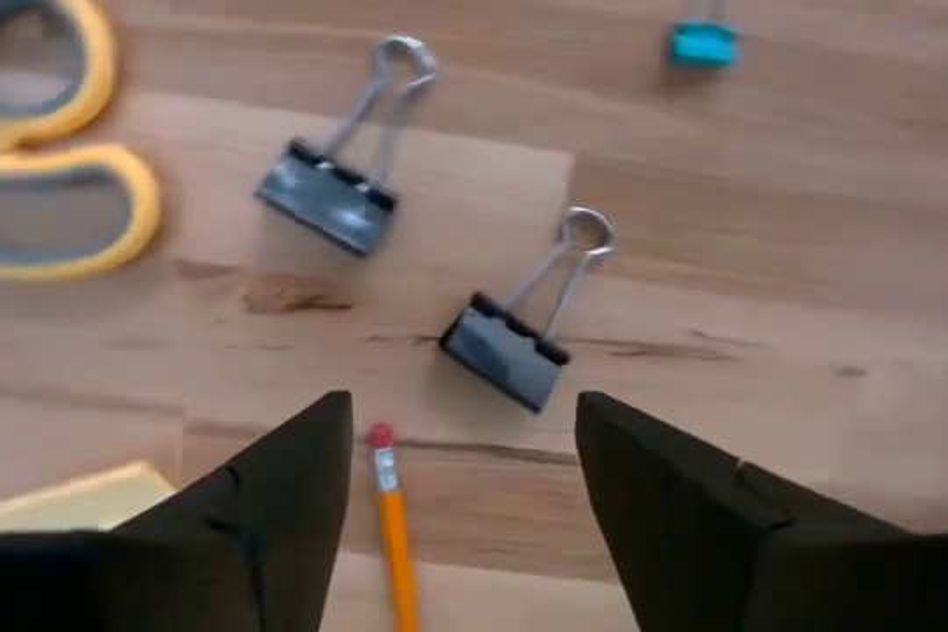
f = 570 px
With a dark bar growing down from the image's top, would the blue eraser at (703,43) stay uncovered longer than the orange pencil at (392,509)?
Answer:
no
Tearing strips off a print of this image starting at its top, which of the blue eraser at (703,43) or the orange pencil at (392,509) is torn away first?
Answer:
the blue eraser
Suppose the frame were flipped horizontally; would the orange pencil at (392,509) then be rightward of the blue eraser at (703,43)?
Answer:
yes
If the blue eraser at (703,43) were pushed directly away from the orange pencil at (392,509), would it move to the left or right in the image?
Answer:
right
